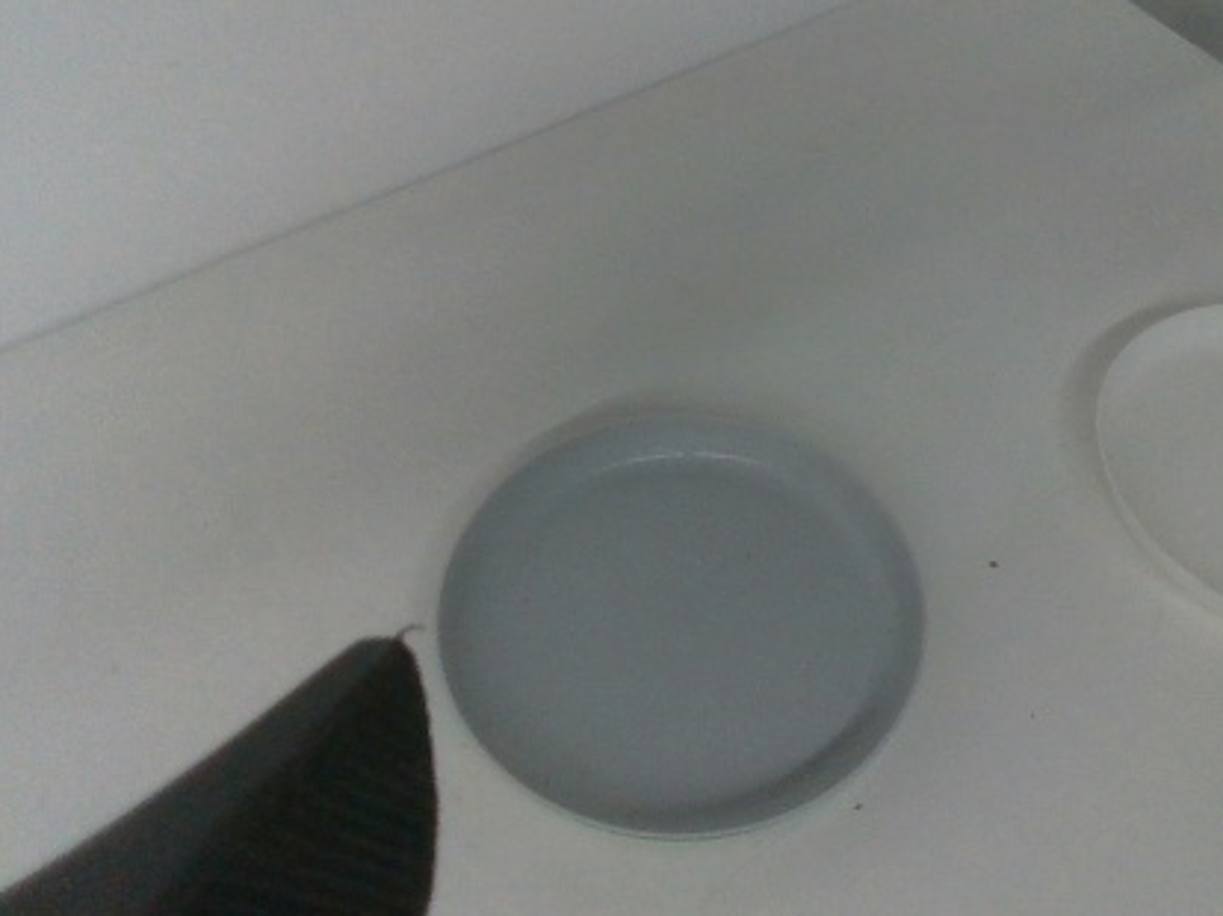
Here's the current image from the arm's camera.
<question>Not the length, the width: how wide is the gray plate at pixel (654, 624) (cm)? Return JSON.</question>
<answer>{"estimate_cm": 18.5}</answer>
